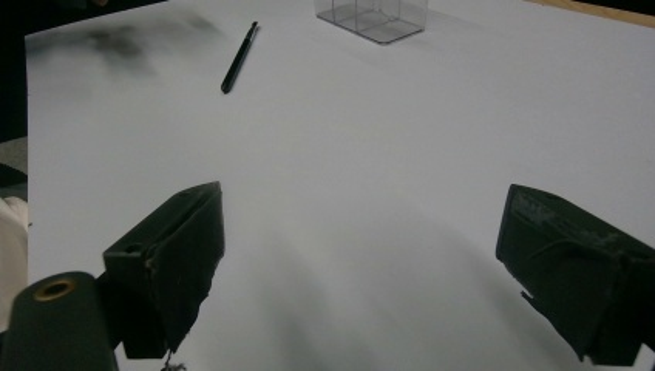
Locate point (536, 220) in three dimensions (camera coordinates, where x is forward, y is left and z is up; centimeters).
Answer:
(7.8, -4.9, -0.8)

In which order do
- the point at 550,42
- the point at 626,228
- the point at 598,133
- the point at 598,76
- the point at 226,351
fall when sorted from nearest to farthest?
1. the point at 226,351
2. the point at 626,228
3. the point at 598,133
4. the point at 598,76
5. the point at 550,42

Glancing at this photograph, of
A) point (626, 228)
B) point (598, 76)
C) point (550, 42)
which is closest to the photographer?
point (626, 228)

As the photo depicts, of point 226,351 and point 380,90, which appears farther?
point 380,90

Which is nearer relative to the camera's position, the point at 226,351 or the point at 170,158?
the point at 226,351

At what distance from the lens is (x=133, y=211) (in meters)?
0.195

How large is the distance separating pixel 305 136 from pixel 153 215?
16.5 centimetres

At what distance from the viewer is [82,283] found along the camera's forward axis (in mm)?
62

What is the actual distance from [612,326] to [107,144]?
0.288m

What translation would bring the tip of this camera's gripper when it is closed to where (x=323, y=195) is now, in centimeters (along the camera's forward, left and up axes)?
(7.9, 1.1, 0.1)

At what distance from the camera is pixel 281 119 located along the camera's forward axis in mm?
250

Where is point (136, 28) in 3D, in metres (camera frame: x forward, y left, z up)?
(0.423, 0.242, 0.199)

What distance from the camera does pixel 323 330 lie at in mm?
137

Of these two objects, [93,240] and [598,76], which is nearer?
[93,240]

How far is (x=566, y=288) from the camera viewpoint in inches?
2.76

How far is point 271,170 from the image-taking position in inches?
8.29

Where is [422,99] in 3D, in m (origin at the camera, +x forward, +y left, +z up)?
(0.254, -0.072, 0.065)

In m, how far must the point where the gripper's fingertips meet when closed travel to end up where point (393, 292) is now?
0.056

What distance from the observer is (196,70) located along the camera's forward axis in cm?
32.3

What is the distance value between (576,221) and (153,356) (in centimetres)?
9.2

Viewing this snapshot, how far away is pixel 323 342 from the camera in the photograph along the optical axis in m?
0.133

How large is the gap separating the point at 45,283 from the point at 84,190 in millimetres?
182

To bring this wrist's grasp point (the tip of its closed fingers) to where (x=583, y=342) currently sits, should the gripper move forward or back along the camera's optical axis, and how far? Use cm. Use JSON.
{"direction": "back", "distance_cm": 4.5}

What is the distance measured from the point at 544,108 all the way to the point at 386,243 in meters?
0.163

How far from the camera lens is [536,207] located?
7.8 centimetres

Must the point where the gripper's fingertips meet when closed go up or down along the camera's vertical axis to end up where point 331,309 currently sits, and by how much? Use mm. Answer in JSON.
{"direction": "down", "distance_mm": 47}

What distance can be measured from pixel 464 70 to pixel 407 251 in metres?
0.193
